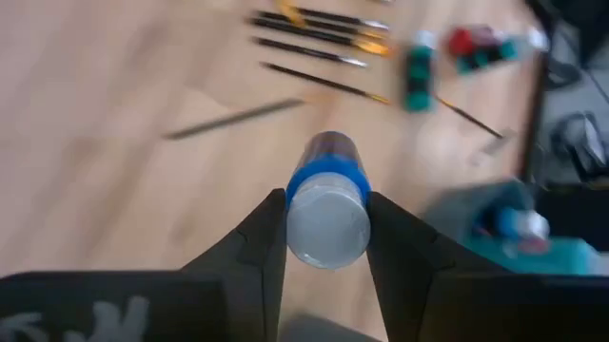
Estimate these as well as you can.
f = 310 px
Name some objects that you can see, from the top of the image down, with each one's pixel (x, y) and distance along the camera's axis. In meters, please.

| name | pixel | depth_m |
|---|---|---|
| black paintbrush | [342, 18] | 0.347 |
| black paintbrush | [346, 29] | 0.350 |
| red bottle | [462, 42] | 0.426 |
| black paintbrush | [269, 43] | 0.300 |
| black paintbrush | [376, 47] | 0.371 |

